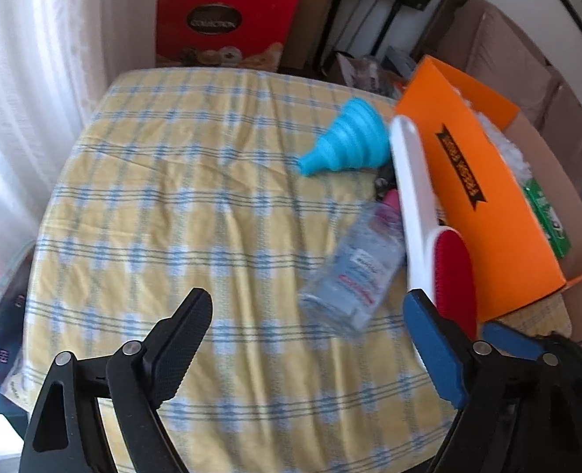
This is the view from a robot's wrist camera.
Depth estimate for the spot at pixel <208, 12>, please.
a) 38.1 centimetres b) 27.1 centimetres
a
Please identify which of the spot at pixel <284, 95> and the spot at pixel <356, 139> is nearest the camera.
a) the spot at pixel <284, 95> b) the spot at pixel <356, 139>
b
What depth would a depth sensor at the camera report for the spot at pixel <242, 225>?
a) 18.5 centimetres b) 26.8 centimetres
a
